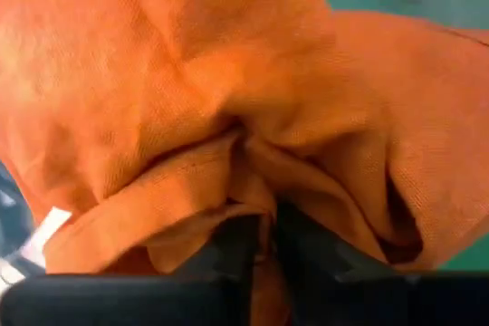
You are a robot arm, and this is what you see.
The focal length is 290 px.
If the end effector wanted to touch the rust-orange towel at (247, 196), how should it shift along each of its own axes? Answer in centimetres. left 0.7; up 1.8; back 2.0
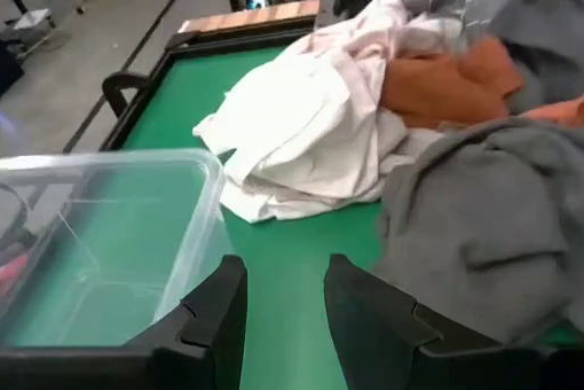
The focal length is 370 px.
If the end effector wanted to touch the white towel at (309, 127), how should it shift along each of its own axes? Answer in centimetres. right 5.2; up 0.3; forward 29.8
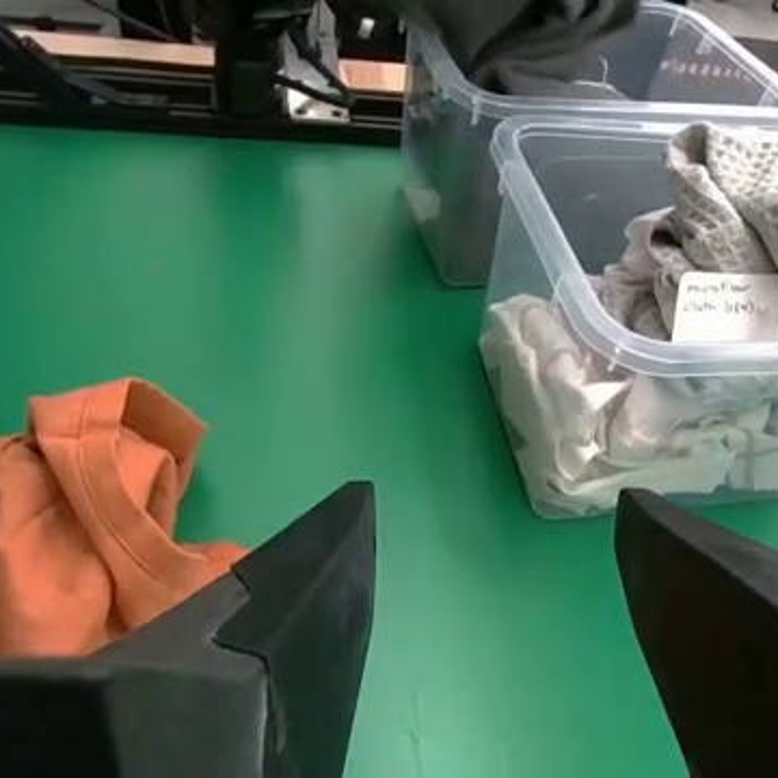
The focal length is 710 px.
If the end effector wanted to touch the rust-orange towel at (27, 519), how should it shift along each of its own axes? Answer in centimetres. left 15.4; down 7.2; forward 11.6
